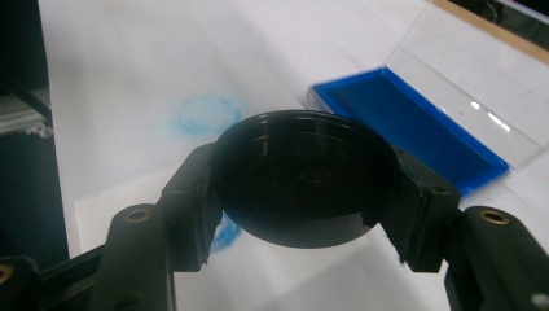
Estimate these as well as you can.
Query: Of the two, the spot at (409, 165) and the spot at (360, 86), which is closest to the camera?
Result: spot at (409, 165)
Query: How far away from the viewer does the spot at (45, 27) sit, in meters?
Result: 0.277
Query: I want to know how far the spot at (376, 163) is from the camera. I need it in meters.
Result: 0.101
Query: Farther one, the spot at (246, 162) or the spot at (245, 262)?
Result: spot at (245, 262)
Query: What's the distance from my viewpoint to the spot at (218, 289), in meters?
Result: 0.144
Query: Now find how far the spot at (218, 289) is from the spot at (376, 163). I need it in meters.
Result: 0.102
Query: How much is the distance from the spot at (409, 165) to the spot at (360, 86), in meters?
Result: 0.175
